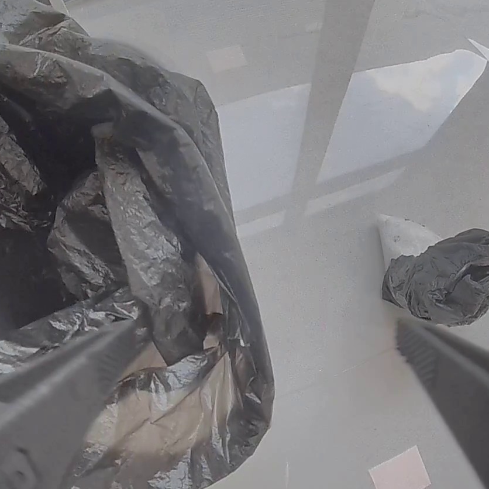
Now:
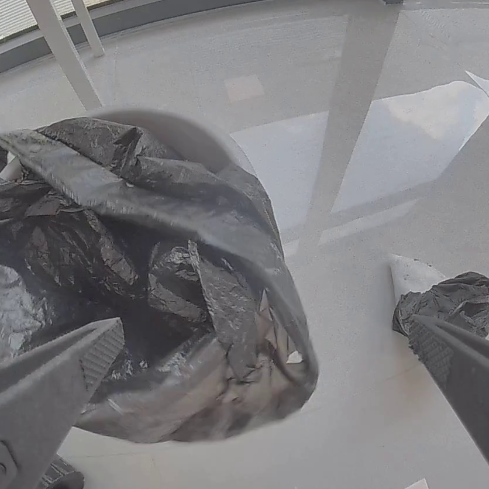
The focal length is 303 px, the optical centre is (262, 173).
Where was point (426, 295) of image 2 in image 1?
[421, 258]
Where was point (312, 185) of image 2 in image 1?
[291, 142]
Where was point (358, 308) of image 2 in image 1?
[345, 275]
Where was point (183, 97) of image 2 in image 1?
[152, 55]
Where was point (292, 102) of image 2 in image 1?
[269, 55]
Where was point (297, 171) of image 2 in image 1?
[275, 127]
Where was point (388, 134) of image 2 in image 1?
[374, 88]
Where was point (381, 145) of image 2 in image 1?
[367, 99]
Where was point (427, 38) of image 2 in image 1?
out of view
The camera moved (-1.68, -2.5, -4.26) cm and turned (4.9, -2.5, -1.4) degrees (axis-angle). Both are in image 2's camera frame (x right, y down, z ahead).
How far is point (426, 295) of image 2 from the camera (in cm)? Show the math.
In image 1: (421, 258)
Lens distortion: too large to triangulate
Estimated depth ~ 26.9 cm
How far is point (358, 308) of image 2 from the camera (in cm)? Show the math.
In image 1: (345, 275)
Lens distortion: too large to triangulate
Estimated depth ~ 37.4 cm
